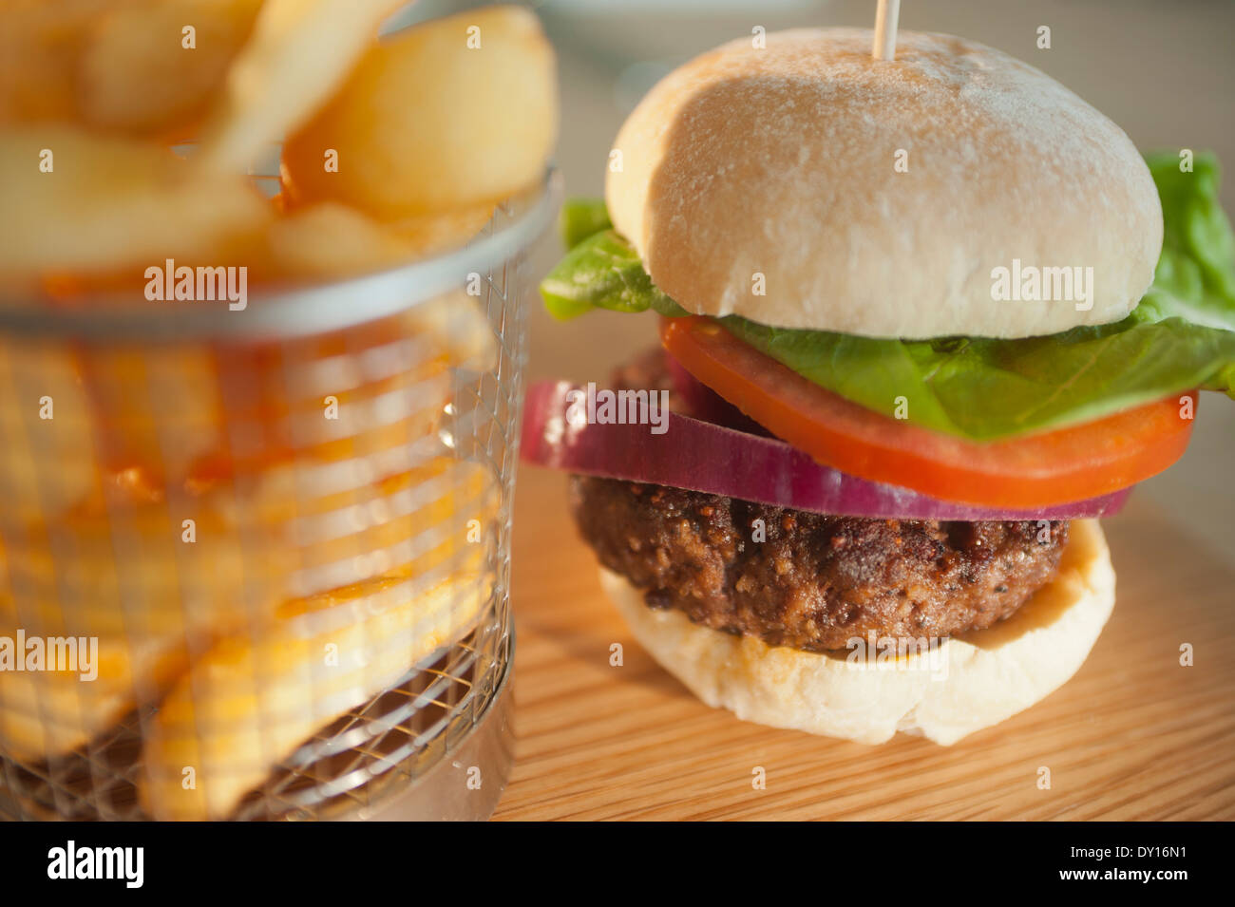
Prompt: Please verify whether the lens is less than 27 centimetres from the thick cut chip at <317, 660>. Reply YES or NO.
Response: YES

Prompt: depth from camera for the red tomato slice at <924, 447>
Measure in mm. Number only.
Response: 201

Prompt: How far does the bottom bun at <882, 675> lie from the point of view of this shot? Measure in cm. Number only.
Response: 21.7

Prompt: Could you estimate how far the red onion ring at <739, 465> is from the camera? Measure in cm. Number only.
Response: 21.1

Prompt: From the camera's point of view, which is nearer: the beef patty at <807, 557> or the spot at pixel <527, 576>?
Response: beef patty at <807, 557>

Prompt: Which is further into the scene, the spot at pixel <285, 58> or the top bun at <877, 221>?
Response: top bun at <877, 221>

